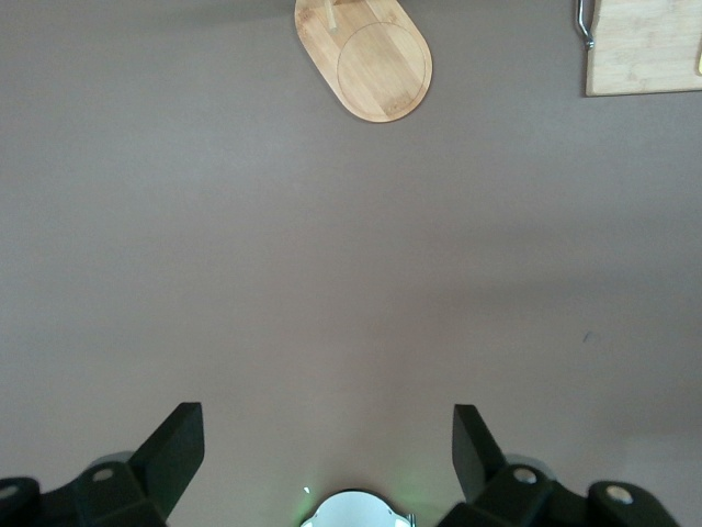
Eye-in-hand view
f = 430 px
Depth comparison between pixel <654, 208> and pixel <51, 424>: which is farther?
pixel <51, 424>
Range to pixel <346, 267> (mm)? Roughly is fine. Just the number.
644
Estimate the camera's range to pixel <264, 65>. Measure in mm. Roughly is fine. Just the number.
591
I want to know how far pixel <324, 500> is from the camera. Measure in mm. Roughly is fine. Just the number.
727
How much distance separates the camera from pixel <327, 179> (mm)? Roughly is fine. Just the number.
619
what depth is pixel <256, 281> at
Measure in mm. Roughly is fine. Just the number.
653
